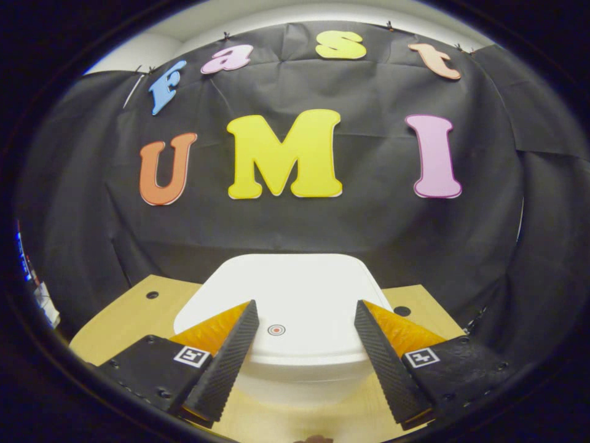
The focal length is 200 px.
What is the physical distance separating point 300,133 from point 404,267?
0.58 m

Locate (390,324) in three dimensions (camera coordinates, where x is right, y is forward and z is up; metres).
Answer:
(0.063, 0.103, -0.078)

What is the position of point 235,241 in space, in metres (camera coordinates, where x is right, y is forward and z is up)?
(-0.194, 0.611, -0.072)

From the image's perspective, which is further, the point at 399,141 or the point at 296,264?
the point at 399,141

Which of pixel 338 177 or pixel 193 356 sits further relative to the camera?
pixel 338 177

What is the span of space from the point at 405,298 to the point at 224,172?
29.32 inches

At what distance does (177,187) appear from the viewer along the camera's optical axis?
0.60m

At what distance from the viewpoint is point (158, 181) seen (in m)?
0.61

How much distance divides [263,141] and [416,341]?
1.965ft

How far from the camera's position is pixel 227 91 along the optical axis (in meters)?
0.52

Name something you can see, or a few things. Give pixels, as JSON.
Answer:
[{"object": "lid", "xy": [308, 286]}]

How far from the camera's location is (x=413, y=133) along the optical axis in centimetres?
44.4

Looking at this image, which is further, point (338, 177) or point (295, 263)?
point (338, 177)

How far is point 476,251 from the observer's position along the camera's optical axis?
0.46 metres

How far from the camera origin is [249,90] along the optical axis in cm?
50.6

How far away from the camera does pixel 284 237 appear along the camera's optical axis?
0.59 meters

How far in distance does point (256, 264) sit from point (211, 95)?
0.70 meters

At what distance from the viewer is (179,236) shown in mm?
632
